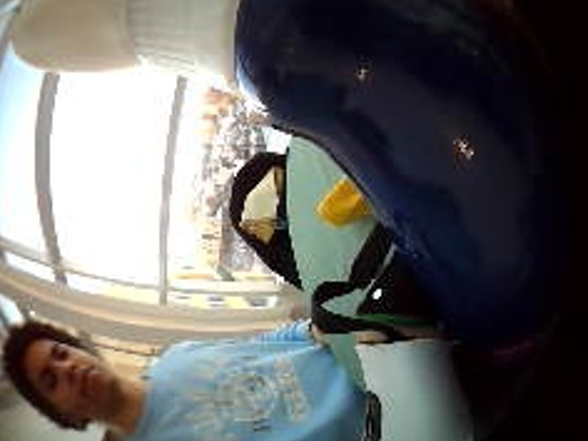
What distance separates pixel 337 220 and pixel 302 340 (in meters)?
0.379

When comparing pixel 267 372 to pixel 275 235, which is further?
pixel 275 235

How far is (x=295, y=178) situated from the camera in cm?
56.4

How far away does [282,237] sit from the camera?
86.1 cm

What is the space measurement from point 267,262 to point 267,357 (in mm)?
467

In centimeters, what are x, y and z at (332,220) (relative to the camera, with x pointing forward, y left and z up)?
(31.0, -6.1, 0.0)

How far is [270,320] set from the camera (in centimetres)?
163.1

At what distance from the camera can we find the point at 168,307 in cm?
127.5

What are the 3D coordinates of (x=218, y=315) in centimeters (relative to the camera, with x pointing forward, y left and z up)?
(144.4, 59.4, -81.2)

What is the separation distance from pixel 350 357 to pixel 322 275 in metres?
0.174

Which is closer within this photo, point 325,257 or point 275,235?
point 325,257

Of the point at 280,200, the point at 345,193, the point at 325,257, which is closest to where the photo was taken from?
the point at 345,193

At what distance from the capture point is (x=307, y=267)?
1.553 feet

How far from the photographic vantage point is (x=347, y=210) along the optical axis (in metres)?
0.293

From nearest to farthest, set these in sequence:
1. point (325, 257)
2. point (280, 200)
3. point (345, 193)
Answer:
point (345, 193) → point (325, 257) → point (280, 200)

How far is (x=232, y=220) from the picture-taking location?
2.921ft

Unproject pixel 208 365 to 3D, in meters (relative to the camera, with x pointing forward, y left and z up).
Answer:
(0.352, 0.174, -0.340)

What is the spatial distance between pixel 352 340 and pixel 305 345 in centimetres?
20.7

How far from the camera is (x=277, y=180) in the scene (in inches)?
31.02

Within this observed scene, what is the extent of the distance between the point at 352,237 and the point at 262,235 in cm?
54.7

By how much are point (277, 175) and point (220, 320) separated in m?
1.329

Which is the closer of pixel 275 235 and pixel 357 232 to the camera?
pixel 357 232

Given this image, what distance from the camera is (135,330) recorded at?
3.283ft
